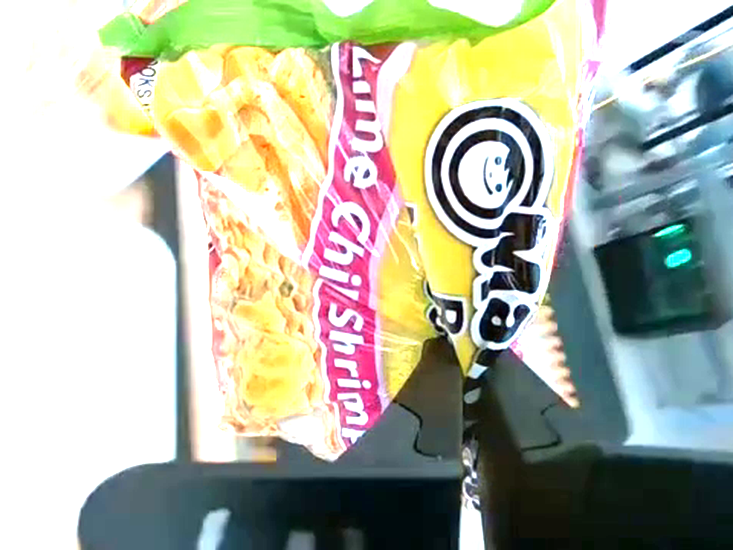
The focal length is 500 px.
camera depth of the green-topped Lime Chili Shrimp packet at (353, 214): 10.1 cm.
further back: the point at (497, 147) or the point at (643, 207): The point at (643, 207).
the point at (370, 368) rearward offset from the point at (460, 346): 2.2 cm.
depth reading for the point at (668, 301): 209.3 cm.
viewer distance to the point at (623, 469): 3.7 cm.
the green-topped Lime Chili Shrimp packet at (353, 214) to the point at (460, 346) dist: 3.4 cm.
